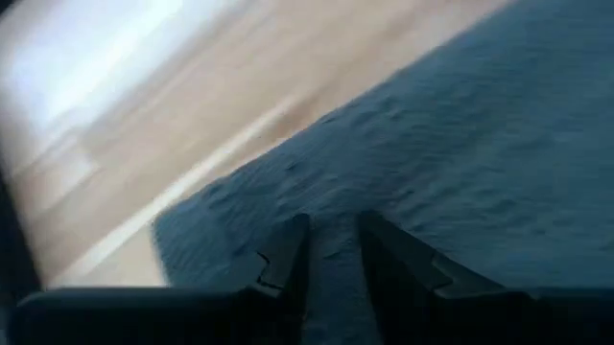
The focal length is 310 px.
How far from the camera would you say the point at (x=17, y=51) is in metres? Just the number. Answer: 0.186
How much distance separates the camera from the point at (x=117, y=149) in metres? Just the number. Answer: 0.151
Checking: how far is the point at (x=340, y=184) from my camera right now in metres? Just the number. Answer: 0.109
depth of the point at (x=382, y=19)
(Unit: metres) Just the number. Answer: 0.122
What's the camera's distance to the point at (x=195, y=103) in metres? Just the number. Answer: 0.142
